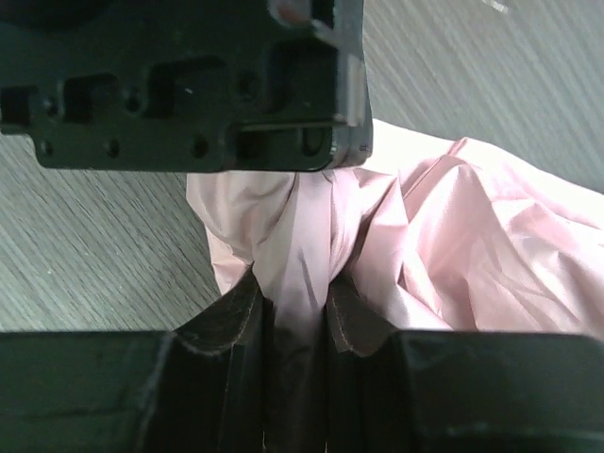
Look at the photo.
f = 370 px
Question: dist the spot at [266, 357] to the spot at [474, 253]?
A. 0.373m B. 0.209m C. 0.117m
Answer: C

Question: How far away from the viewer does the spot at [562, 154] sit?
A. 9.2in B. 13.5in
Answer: A

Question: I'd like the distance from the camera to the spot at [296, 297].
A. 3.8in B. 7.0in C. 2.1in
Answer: A

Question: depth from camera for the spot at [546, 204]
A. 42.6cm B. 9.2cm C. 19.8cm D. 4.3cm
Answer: C

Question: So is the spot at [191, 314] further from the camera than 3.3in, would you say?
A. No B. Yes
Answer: B

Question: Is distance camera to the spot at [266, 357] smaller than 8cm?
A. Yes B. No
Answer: B

